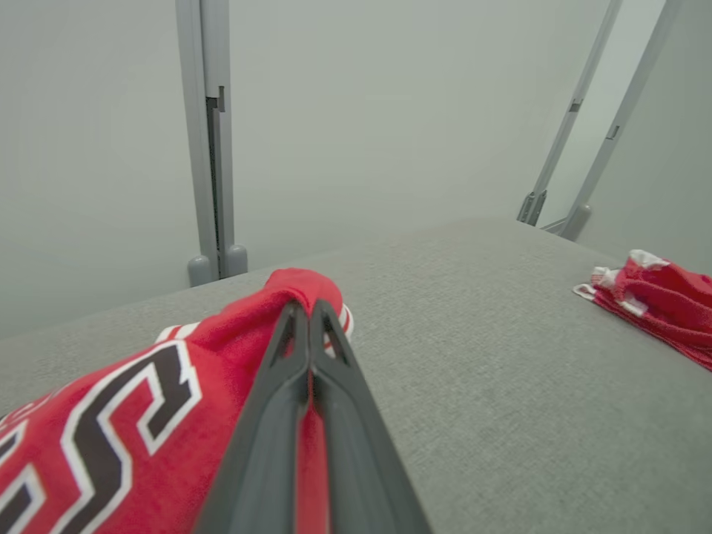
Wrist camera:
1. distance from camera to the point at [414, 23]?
642 millimetres or so.
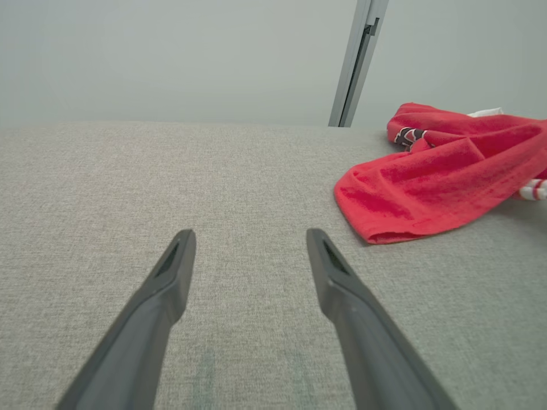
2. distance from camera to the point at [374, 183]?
246 millimetres or so.
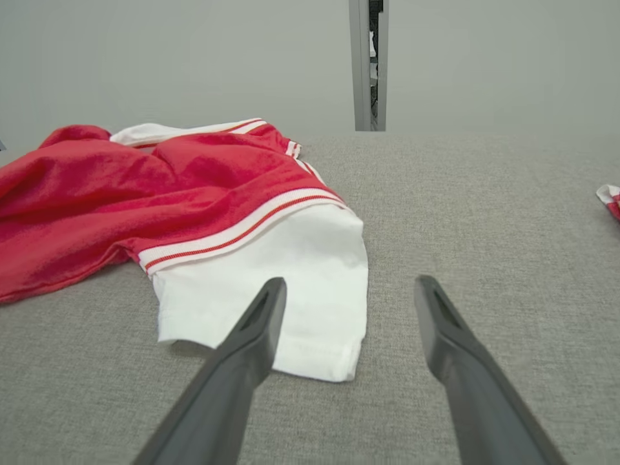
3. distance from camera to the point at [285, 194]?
204 millimetres or so.
